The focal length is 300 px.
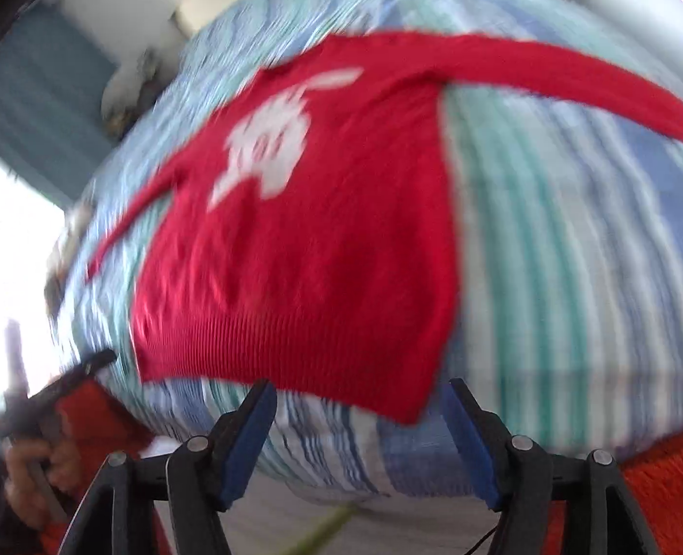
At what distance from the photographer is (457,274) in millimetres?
153

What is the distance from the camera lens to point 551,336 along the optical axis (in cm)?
11.9

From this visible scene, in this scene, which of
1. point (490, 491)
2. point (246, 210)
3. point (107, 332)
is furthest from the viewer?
point (107, 332)

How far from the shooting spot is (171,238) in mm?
290

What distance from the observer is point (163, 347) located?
9.22 inches

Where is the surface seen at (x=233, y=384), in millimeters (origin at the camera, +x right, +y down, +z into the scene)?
(-76, 73, 189)

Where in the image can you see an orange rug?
(669, 497)

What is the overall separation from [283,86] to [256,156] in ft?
0.529

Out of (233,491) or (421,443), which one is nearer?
(233,491)

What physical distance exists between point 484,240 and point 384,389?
99 millimetres

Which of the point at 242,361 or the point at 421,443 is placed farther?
the point at 242,361

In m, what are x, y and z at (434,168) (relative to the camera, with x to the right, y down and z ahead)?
(0.061, -0.074, 0.184)

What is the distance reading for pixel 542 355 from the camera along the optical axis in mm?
118

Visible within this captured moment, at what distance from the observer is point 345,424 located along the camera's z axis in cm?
15.3

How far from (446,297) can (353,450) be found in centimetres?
10.2

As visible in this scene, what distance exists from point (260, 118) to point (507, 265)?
0.328 meters

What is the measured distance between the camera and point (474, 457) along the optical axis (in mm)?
70

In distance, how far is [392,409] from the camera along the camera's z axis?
5.58 inches
